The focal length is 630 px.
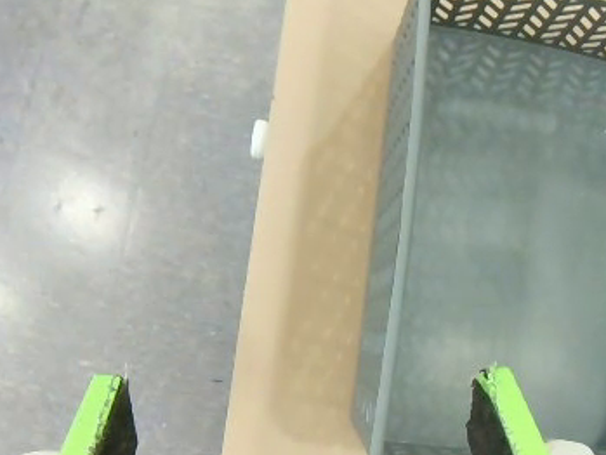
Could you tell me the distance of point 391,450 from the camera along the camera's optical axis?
1.141 ft

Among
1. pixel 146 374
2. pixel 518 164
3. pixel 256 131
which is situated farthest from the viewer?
pixel 256 131

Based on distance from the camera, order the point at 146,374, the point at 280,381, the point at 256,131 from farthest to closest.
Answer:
1. the point at 256,131
2. the point at 146,374
3. the point at 280,381

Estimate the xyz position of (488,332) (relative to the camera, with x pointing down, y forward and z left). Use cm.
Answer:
(6.7, 38.6, -11.8)

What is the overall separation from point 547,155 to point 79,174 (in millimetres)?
1045

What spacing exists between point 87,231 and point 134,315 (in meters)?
0.194

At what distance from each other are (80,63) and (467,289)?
1134 millimetres

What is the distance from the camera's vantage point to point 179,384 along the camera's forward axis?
3.895ft

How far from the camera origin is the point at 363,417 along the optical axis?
0.317 metres

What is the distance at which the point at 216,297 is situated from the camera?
1.219 metres

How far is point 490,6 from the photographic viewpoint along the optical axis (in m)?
0.384

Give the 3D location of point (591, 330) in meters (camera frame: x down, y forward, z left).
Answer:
(0.071, 0.391, -0.193)

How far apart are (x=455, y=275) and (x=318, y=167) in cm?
11.0

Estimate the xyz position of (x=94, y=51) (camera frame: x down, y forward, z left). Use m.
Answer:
(-0.380, 1.284, 0.454)

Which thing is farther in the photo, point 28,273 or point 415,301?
point 28,273

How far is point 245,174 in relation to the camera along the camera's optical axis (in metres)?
1.263

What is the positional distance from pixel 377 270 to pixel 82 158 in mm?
1048

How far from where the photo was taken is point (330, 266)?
0.386 metres

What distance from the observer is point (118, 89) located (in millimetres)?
1274

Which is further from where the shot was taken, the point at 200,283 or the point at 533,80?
the point at 200,283

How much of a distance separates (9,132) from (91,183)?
8.87 inches

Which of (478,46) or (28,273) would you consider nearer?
(478,46)

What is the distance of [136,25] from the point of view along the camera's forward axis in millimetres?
1300
